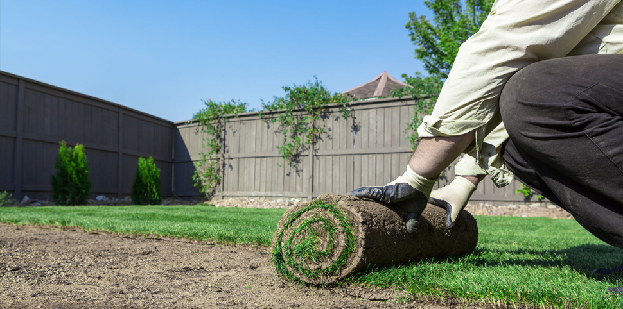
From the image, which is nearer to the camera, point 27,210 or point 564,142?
point 564,142

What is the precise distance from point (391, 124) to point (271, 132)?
3290 millimetres

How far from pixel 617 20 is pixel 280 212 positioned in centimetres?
605

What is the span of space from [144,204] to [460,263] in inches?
378

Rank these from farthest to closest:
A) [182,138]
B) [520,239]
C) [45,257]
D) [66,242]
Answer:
1. [182,138]
2. [520,239]
3. [66,242]
4. [45,257]

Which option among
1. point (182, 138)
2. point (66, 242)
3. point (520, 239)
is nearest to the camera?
point (66, 242)

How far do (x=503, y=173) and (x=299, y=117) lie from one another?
27.2ft

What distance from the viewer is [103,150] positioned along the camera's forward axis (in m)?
10.5

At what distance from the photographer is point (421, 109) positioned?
336 inches

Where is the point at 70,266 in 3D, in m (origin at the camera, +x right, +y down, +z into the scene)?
(-1.37, 0.64, 2.19)

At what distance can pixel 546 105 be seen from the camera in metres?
1.24

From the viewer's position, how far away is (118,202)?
1038 centimetres

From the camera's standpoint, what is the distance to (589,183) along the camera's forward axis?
125cm

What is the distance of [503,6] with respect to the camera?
4.38ft

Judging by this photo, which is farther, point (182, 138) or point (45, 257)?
point (182, 138)

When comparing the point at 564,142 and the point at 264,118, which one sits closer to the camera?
the point at 564,142

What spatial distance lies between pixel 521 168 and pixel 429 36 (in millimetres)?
11660

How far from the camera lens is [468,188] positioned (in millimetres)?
2092

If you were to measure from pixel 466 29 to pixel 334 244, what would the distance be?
457 inches

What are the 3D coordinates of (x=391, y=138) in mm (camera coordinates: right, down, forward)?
(1863, -382, 8977)

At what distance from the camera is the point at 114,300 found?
1.54 meters

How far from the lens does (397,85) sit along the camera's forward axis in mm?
13992

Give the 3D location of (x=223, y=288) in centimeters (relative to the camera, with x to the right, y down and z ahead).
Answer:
(-41, 62, 179)
